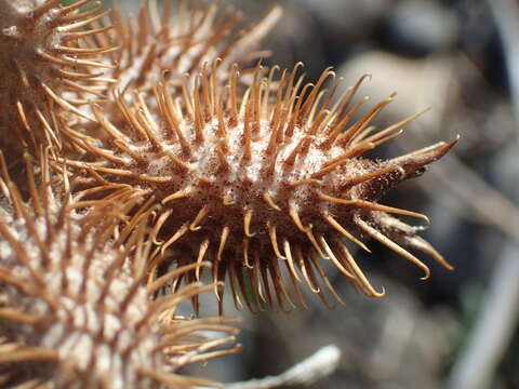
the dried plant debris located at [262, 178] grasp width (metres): 0.016
